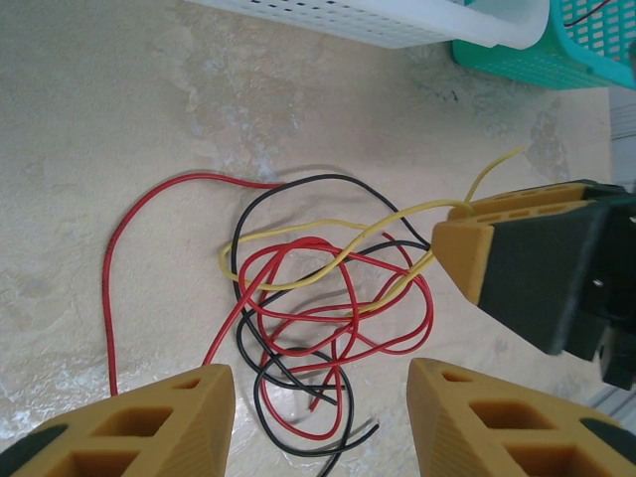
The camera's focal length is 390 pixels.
What's the z-distance of point column 122, row 315 from the camera? Round it.

Measured from the camera, point column 122, row 315 is 20 centimetres away.

Along the viewing direction, how far away is point column 417, row 378? Round it.

The distance from the camera to point column 417, row 378 is 9 centimetres.

How far is it from point column 56, row 370 over to point column 330, row 365? Round it.

Between point column 56, row 370 and point column 330, row 365, the distance is 16 centimetres.

the depth at point column 314, row 32? Round it.

From the viewpoint of this photo, point column 314, row 32 is 28 centimetres away.

